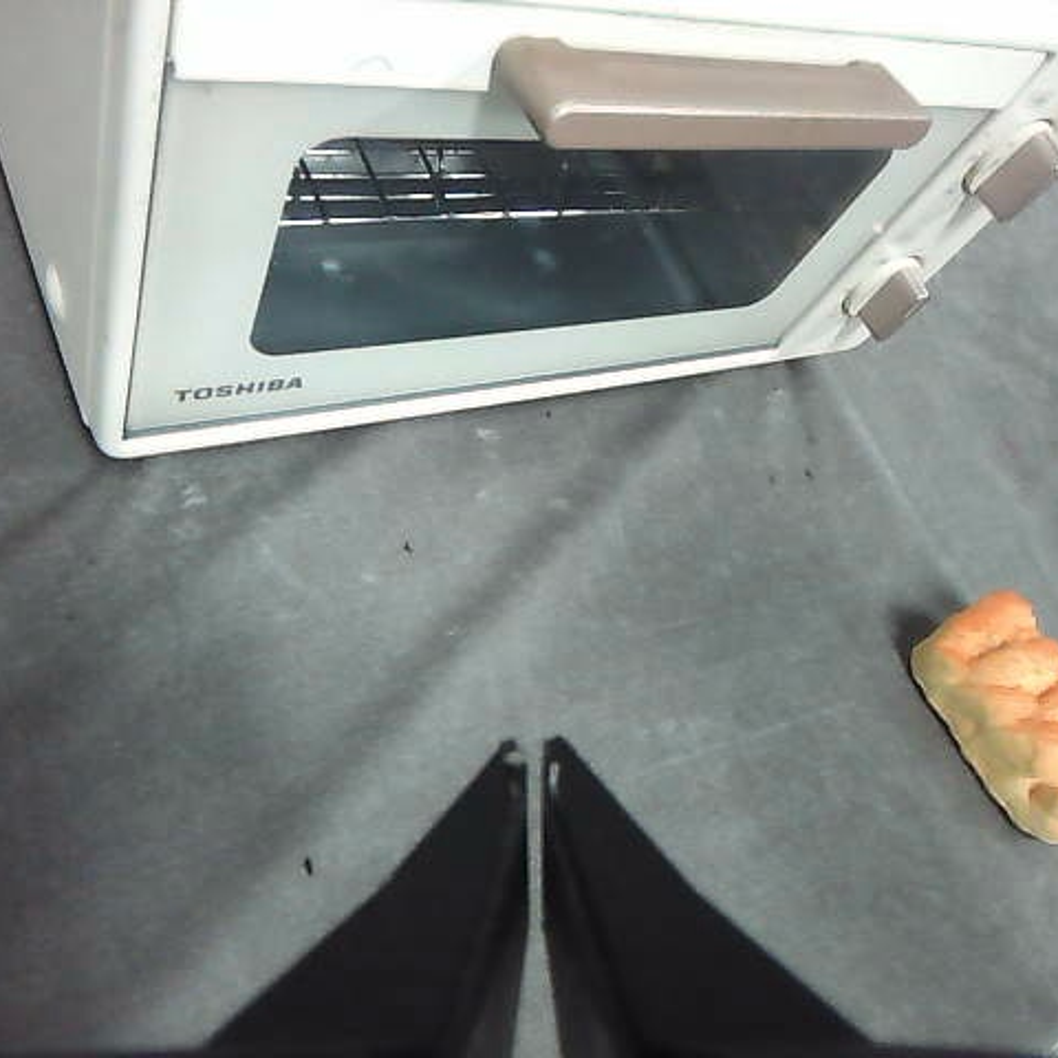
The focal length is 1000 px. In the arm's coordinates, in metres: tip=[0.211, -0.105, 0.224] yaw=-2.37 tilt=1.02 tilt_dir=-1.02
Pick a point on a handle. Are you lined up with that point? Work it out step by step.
Handle: pixel (591, 100)
Where the gripper would land if lowered vertically: (294, 1015)
Offset right in the image ≈ 0.013 m
Offset up in the image ≈ 0.155 m
Image right, in the arm's axes = (cos(yaw), sin(yaw)) = (cos(-2.37), sin(-2.37)) = (-0.717, -0.697)
Image up, in the arm's axes = (-sin(yaw), cos(yaw)) = (0.697, -0.717)
Move = offset right * image right + offset up * image up = 0.013 * (-0.717, -0.697) + 0.155 * (0.697, -0.717) = (0.099, -0.120) m
New position = tip + move = (0.211, -0.105) + (0.099, -0.120) = (0.310, -0.225) m
Length of the move = sqrt(0.099^2 + (-0.120)^2) = 0.156 m
Lined up (within 0.02 m)? 0.156 >= 0.02, so no
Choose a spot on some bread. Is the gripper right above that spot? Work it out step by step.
Bread: pixel (1056, 765)
Where the gripper would land if lowered vertically: (294, 1015)
Offset right in the image ≈ 0.279 m
Offset up in the image ≈ 0.101 m
Image right, in the arm's axes = (cos(yaw), sin(yaw)) = (cos(-2.37), sin(-2.37)) = (-0.717, -0.697)
Image up, in the arm's axes = (-sin(yaw), cos(yaw)) = (0.697, -0.717)
Move = offset right * image right + offset up * image up = 0.279 * (-0.717, -0.697) + 0.101 * (0.697, -0.717) = (-0.130, -0.267) m
New position = tip + move = (0.211, -0.105) + (-0.130, -0.267) = (0.081, -0.372) m
Length of the move = sqrt((-0.130)^2 + (-0.267)^2) = 0.297 m
Lined up (within 0.02 m)? 0.297 >= 0.02, so no
